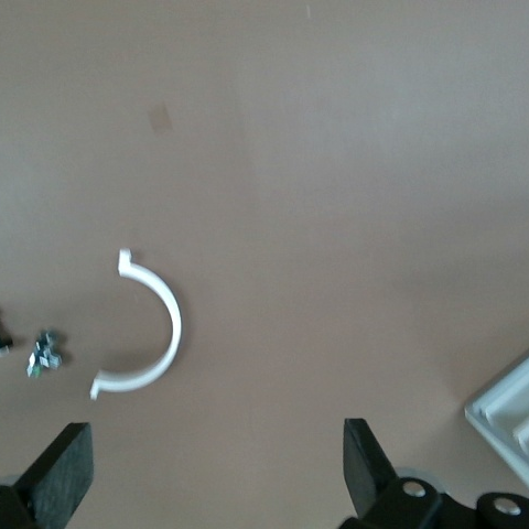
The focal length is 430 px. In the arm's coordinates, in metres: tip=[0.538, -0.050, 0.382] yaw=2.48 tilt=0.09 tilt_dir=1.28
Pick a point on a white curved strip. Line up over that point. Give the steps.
White curved strip: pixel (107, 380)
Spot straight below the gripper: (228, 265)
Gap right in the picture ~ -0.160 m
Gap up in the picture ~ -0.145 m
Picture right, in the arm's axes = (cos(yaw), sin(yaw)) = (cos(2.48), sin(2.48)) = (-0.789, 0.614)
Picture up, in the arm's axes = (-sin(yaw), cos(yaw)) = (-0.614, -0.789)
Move = gap right * picture right + gap up * picture up = -0.160 * (-0.789, 0.614) + (-0.145) * (-0.614, -0.789) = (0.215, 0.016) m
Goal = tip + move = (0.538, -0.050) + (0.215, 0.016) = (0.753, -0.034) m
Distance to move = sqrt(0.215**2 + 0.016**2) = 0.216 m
Lined up already (within 0.02 m)? 0.216 >= 0.02, so no
